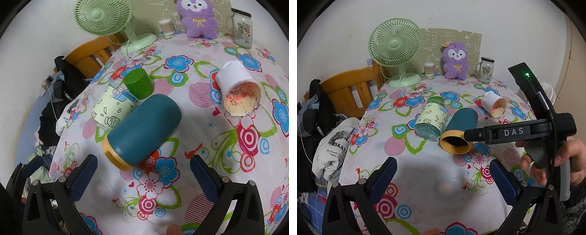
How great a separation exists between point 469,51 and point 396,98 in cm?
49.3

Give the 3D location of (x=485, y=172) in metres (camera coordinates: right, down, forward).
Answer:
(0.089, 0.097, 0.204)

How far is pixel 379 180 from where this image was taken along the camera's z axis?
6.9cm

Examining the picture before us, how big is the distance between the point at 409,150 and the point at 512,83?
0.88 metres

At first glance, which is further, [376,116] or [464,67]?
[464,67]

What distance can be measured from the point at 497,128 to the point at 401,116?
0.28m

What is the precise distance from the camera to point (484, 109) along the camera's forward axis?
364 mm

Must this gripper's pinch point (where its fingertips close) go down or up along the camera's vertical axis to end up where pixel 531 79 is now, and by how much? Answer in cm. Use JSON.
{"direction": "up", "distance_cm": 9.4}

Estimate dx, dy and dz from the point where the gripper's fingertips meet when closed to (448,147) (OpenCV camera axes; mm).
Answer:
(12, 12, 107)

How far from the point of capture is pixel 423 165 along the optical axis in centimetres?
21.4

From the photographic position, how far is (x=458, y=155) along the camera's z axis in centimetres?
23.3

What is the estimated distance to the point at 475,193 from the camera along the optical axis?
17.3 centimetres

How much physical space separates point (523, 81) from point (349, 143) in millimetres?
589

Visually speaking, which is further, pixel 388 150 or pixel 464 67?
pixel 464 67

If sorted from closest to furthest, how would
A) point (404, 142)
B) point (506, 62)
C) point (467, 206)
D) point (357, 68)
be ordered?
point (467, 206), point (404, 142), point (357, 68), point (506, 62)

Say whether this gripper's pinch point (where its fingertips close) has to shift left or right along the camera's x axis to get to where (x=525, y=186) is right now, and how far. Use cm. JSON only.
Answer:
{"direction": "right", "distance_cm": 6.2}

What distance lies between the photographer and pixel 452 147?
238 mm

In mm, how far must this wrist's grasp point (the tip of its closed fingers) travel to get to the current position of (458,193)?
103

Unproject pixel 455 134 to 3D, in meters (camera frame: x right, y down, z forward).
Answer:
(0.023, 0.015, 0.191)

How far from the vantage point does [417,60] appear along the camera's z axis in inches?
21.46

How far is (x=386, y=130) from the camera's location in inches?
10.94

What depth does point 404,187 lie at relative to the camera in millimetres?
178

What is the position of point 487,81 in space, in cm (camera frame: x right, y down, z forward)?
(23.9, -24.1, 53.0)

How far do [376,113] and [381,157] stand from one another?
18.3 cm

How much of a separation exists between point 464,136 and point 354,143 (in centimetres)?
28.6

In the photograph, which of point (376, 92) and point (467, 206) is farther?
point (376, 92)

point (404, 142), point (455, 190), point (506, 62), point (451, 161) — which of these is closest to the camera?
point (455, 190)
